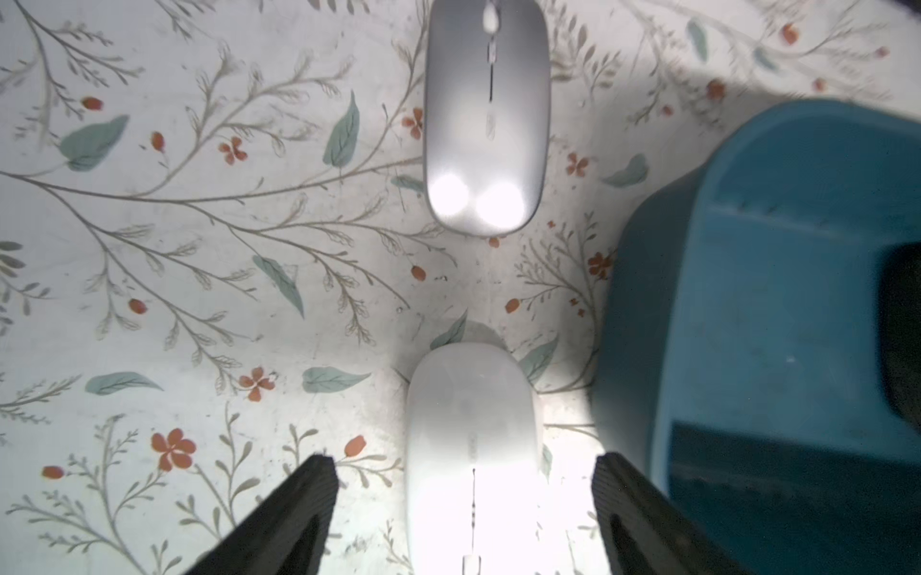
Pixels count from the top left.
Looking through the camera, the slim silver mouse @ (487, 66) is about 14.0 centimetres away.
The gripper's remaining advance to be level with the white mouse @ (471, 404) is 4.0 centimetres.
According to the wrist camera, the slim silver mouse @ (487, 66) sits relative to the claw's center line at 10.5 centimetres up.
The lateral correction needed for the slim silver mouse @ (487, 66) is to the right.
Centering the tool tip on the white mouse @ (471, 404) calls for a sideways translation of 0.6 centimetres right.
